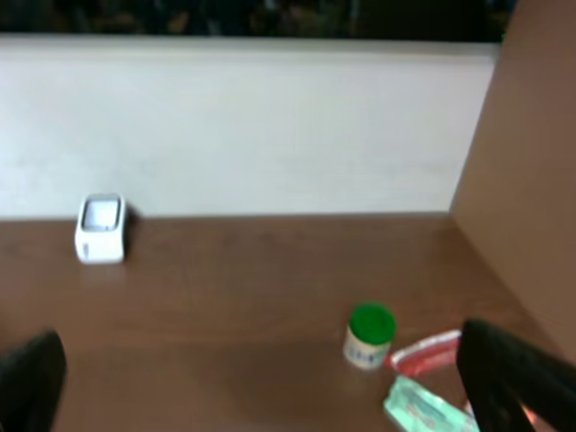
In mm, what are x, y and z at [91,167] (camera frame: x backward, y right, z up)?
(-776, -409, 102)

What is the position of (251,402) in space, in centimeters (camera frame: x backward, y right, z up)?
(-55.5, -5.3, -26.8)

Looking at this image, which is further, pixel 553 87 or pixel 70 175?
pixel 70 175

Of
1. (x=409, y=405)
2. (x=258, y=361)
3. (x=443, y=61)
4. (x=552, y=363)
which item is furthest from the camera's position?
(x=443, y=61)

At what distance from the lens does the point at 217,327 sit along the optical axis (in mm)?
655

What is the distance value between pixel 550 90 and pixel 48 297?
0.937m

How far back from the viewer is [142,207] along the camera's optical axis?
2.782 ft

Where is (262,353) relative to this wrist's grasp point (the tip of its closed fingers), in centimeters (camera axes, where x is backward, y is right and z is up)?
(-52.9, -3.4, -18.6)

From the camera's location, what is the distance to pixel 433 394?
0.577m

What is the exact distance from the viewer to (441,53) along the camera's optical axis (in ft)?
2.511

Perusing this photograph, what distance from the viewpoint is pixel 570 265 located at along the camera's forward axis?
660 millimetres

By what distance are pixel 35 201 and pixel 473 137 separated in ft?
3.163

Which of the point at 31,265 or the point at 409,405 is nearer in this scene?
the point at 409,405

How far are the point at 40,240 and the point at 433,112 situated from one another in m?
0.872

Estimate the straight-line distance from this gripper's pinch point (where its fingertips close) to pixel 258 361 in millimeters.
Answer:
553

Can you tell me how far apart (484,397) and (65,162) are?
2.791 ft

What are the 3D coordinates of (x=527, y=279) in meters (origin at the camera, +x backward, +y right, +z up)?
(-0.750, 0.436, -0.115)

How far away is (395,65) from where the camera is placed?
2.502 feet

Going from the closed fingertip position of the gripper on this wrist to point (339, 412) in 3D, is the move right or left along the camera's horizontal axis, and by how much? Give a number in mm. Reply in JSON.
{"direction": "right", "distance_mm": 80}

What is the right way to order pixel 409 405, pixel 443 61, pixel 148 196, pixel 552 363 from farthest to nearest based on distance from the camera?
pixel 148 196 → pixel 443 61 → pixel 409 405 → pixel 552 363

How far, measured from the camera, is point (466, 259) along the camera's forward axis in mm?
859

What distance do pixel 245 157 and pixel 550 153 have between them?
54.5cm

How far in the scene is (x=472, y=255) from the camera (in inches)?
34.35

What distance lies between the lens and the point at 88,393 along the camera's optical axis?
536 mm

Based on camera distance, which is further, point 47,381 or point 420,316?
point 420,316

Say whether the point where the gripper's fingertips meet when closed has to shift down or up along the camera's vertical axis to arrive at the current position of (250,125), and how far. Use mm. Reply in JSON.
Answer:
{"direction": "up", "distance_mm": 217}

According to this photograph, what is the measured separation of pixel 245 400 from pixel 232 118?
508mm
